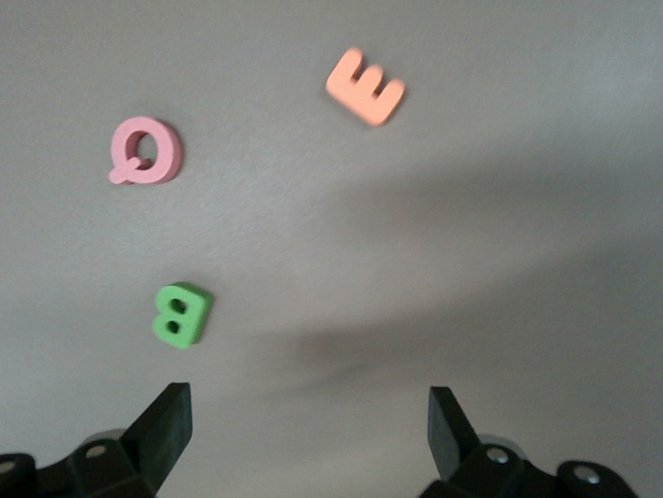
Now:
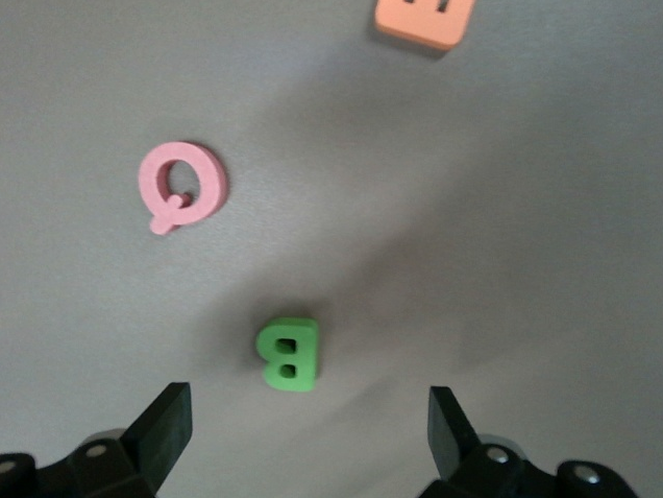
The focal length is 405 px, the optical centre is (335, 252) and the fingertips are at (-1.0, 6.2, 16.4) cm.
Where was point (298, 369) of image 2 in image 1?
[181, 328]
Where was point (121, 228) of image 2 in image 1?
[89, 167]
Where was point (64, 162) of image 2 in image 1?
[65, 102]
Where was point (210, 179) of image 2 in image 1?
[165, 155]
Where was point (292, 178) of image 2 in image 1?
[231, 177]
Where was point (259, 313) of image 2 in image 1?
[169, 272]
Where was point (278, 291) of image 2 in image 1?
[190, 261]
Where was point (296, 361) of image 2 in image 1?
[182, 321]
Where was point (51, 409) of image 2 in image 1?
out of view
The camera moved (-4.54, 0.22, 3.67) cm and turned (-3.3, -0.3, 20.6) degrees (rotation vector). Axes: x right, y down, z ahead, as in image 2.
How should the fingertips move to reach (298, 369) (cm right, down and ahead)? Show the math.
Match in image 1: (181, 328)
Lens distortion: small
With the camera's turn undone = (181, 328) rotated by (3.3, 0.3, -20.6) degrees = (217, 352)
Disparity in x = 217 - 298 = -81 px
Pixels from centre = 217 - 335 = -118 px
Depth = (focal length × move right - pixels from centre × move ahead) / disparity = (405 × (-4.54) - (-118) × 3.67) / (-81) = (-1838.7 - (-433.06)) / (-81) = -1405.64 / (-81) = 17.4 cm
Right of the camera = (x - centre x) × depth / focal length = (298 - 335) × 17.4 / 405 = -1.6 cm
Down from the camera = (y - centre y) × depth / focal length = (369 - 252) × 17.4 / 405 = 5.0 cm
From the fingertips = (right, down, depth) - fingertips = (-1.6, 5.0, 17.4) - (-1.0, 6.2, 16.4) = (-0.6, -1.2, 1.0) cm
Between the fingers? maybe
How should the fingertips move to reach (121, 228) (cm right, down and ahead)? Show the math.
Match in image 1: (89, 167)
Lens distortion: small
With the camera's turn undone = (89, 167) rotated by (3.3, 0.3, -20.6) degrees = (72, 236)
Disparity in x = 72 - 121 = -49 px
Pixels from centre = 72 - 335 = -263 px
Depth = (focal length × move right - pixels from centre × move ahead) / disparity = (405 × (-4.54) - (-263) × 3.67) / (-49) = (-1838.7 - (-965.21)) / (-49) = -873.49 / (-49) = 17.8 cm
Right of the camera = (x - centre x) × depth / focal length = (121 - 335) × 17.8 / 405 = -9.4 cm
Down from the camera = (y - centre y) × depth / focal length = (228 - 252) × 17.8 / 405 = -1.1 cm
From the fingertips = (right, down, depth) - fingertips = (-9.4, -1.1, 17.8) - (-1.0, 6.2, 16.4) = (-8.4, -7.3, 1.4) cm
Between the fingers? no
